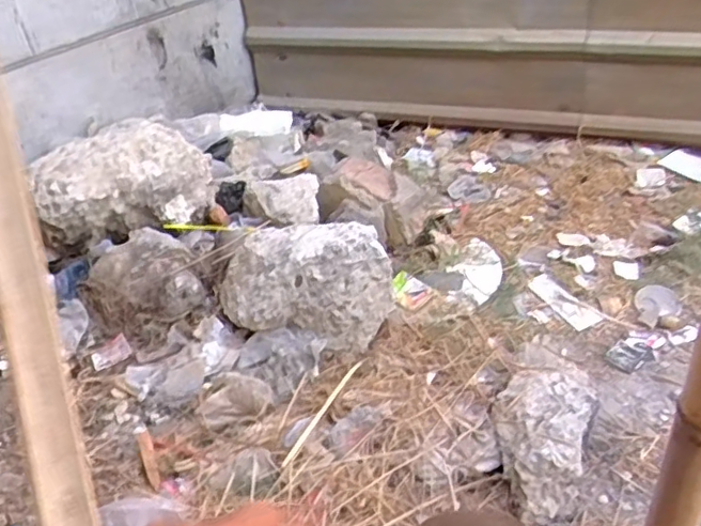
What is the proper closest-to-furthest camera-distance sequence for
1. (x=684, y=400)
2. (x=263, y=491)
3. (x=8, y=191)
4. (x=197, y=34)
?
1. (x=8, y=191)
2. (x=684, y=400)
3. (x=263, y=491)
4. (x=197, y=34)

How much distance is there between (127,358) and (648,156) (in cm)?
144.4

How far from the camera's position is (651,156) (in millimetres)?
1720

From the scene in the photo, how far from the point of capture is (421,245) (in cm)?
149.9

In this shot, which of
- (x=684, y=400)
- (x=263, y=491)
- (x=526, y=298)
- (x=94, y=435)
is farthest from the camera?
(x=526, y=298)

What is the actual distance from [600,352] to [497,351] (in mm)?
212

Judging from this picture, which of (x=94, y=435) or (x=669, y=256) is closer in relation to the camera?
(x=94, y=435)

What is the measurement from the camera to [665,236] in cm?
143.5

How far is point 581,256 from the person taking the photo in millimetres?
1489

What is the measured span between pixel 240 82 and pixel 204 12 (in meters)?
0.29

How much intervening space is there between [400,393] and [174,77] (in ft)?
4.35

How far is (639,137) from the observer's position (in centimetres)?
175.6

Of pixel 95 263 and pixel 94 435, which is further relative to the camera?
pixel 95 263

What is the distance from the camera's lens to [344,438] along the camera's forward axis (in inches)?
41.50

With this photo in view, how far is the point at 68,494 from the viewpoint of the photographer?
0.23m

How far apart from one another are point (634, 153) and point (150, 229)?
1.31 m

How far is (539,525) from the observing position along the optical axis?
923mm

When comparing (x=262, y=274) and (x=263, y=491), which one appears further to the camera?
(x=262, y=274)

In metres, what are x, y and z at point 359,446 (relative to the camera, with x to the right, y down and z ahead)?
(0.016, 0.304, 1.041)

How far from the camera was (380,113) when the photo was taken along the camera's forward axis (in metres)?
2.13

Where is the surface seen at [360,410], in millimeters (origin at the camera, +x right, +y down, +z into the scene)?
(19, 259, 1106)

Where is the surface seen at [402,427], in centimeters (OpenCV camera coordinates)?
(8.9, 28.0, 106.8)

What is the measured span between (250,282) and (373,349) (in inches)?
10.98
